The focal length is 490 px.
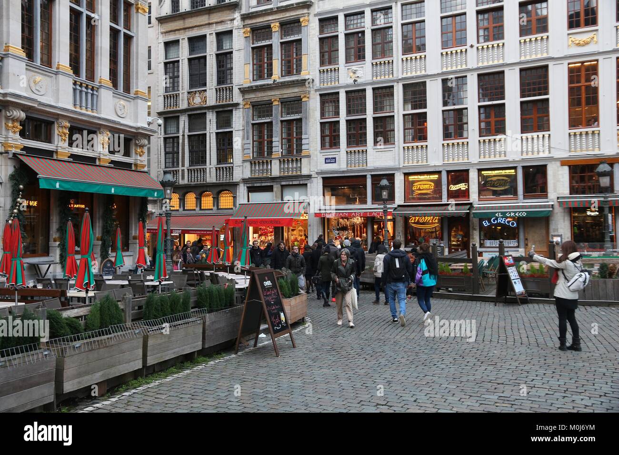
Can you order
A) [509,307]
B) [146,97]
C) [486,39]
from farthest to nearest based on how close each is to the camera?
[486,39] → [146,97] → [509,307]

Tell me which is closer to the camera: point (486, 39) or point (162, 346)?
point (162, 346)

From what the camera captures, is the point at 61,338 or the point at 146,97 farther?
the point at 146,97

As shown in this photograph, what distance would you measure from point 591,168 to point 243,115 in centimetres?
1995

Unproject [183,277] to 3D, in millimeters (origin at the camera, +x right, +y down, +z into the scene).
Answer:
(-3723, 1479, 14312)

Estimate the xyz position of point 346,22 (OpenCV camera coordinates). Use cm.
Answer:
(220, -1227, 2902)

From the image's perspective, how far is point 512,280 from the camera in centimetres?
1388

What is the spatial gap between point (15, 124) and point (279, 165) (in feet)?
53.9

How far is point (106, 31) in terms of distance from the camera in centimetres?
1955

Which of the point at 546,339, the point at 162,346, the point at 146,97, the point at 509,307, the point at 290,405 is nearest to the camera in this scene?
the point at 290,405

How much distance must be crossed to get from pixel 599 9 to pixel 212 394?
1019 inches

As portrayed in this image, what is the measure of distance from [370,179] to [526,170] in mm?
8249

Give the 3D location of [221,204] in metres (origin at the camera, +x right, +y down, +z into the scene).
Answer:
(-5.76, -1.52, 31.89)

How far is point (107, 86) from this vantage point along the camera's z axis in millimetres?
19375

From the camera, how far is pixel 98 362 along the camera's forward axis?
242 inches

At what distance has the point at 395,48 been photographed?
27.5 metres

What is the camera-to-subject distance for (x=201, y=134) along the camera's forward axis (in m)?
32.6

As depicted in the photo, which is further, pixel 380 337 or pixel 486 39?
pixel 486 39

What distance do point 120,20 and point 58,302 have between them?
1656 centimetres

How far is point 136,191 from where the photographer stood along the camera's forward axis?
19.8m

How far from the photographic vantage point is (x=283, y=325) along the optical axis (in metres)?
9.20

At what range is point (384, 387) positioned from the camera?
6.61 meters

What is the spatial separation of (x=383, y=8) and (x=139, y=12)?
13866mm
